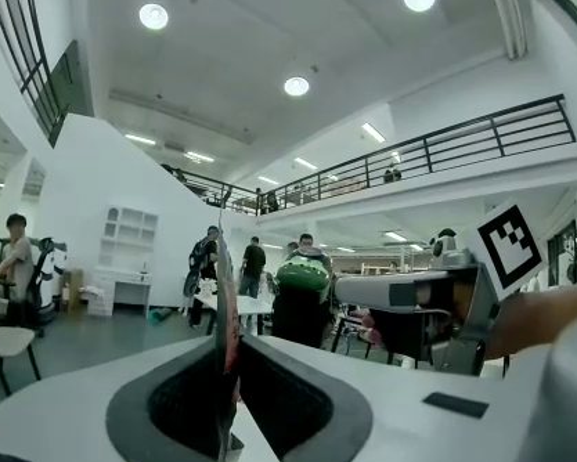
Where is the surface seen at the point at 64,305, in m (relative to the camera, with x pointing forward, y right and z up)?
(2.033, -3.515, -1.246)

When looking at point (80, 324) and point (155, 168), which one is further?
point (155, 168)

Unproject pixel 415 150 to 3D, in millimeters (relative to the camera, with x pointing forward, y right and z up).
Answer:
(4104, 2681, 1627)

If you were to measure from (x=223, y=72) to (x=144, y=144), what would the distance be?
5112mm

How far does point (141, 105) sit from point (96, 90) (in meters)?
1.858

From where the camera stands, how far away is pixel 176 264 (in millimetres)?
3948

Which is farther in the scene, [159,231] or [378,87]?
[378,87]

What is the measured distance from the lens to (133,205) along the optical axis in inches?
132.76

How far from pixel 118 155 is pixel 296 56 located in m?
4.854

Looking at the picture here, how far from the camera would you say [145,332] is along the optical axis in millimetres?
2451

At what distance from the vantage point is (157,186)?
375.1cm

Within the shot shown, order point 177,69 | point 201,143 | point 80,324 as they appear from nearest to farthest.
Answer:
1. point 80,324
2. point 177,69
3. point 201,143

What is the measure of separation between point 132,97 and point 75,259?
5.814 m

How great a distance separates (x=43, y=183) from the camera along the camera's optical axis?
2121 millimetres

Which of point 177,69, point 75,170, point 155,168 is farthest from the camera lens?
point 177,69

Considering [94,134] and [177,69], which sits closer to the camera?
[94,134]

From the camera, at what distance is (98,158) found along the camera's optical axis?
2.899 m

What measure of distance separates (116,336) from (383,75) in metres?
7.708

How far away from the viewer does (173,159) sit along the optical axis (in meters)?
8.561

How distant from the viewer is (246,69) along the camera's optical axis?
15.824 ft

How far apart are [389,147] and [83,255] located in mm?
6555

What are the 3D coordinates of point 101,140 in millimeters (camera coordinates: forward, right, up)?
(2934, -3622, 1917)

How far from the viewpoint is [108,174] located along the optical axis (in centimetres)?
303.5
